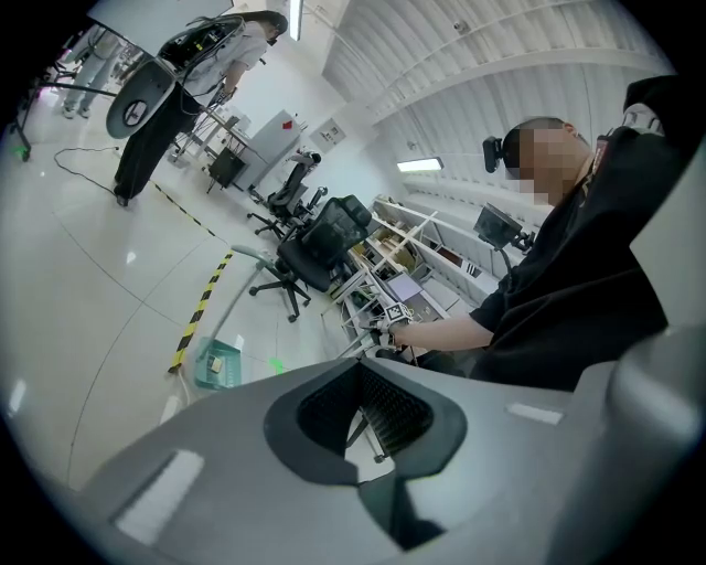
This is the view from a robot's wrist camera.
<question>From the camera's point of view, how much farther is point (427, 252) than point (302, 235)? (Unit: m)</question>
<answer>Taking point (302, 235) as the reference, point (427, 252) is farther away by 0.50 m.</answer>
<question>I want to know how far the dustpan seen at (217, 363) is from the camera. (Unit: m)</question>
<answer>The scene depth at the dustpan seen at (217, 363) is 0.62 m.</answer>
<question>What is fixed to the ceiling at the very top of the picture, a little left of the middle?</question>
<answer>It is a long, lit white light fixture.</answer>
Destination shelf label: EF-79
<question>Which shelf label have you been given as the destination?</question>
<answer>The destination shelf label is EF-79.</answer>
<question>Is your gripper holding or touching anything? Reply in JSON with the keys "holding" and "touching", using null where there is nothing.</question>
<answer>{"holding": null, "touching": null}</answer>
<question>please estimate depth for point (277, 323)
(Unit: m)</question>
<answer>The distance between the camera and point (277, 323) comes out to 1.21 m.</answer>
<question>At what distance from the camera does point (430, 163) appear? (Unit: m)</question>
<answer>Relative to the camera, point (430, 163) sits at a depth of 2.16 m.</answer>
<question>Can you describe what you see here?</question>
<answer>A fisheye view shows a bright workshop with a shiny pale floor, black office chairs, cluttered shelving, a person in black on the right with a device on their head, and another person wearing a bulky pack at the upper left.</answer>
